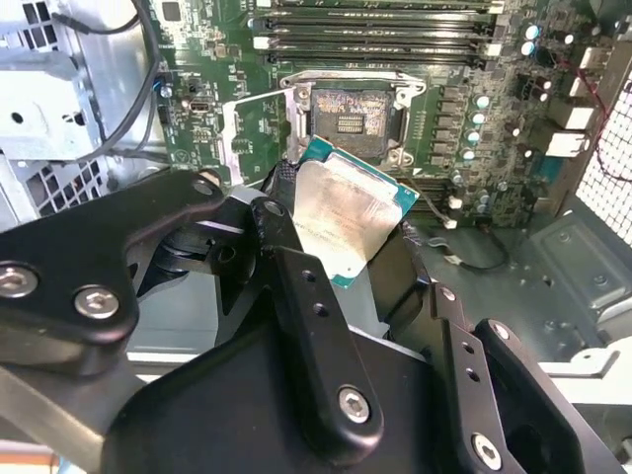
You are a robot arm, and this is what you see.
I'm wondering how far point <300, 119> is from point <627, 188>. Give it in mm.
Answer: 213 millimeters
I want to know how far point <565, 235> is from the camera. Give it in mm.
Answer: 268 millimeters
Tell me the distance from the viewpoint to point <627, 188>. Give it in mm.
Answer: 235 millimeters
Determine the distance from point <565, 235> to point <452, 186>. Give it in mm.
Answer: 87 millimeters
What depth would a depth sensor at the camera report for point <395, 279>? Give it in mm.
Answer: 135 millimeters
